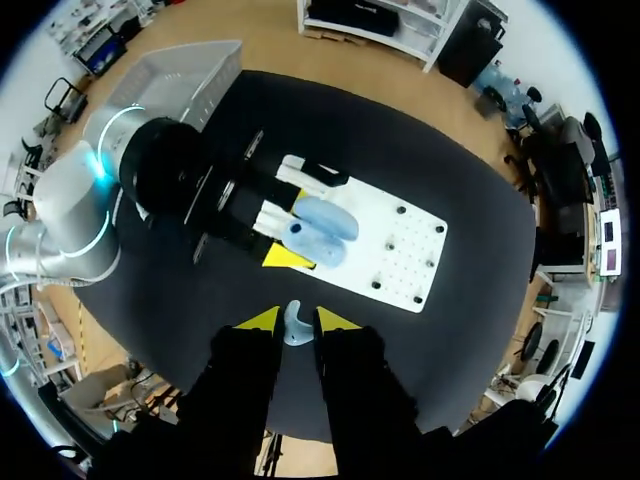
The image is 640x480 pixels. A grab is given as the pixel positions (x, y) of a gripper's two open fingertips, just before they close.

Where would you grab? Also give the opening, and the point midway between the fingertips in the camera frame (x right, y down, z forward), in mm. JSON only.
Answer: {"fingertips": [[318, 189], [328, 165]], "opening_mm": 41, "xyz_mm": [25, -82, 305]}

